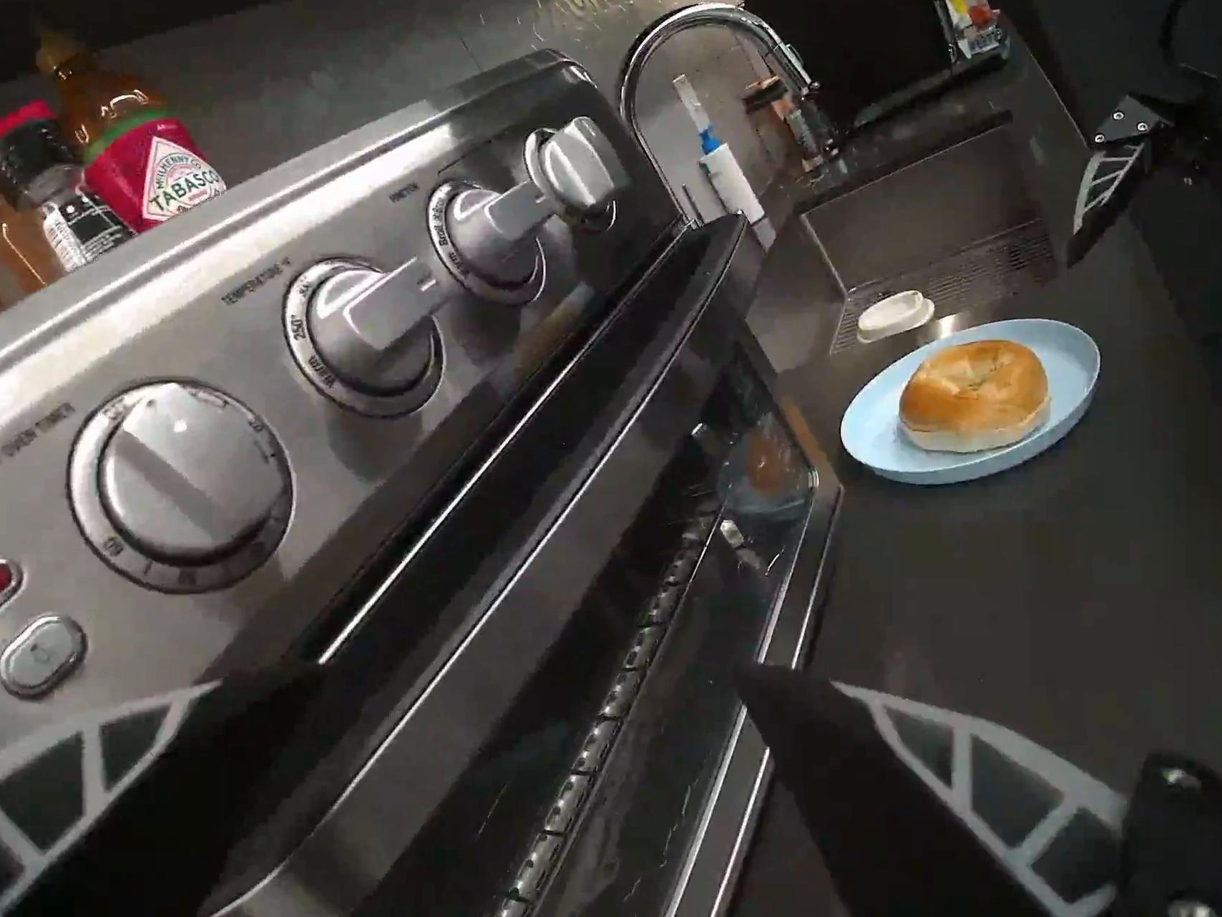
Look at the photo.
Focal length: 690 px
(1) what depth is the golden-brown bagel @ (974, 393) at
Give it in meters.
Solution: 0.427 m.
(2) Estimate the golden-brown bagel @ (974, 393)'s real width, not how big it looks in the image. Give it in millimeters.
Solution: 95 mm.
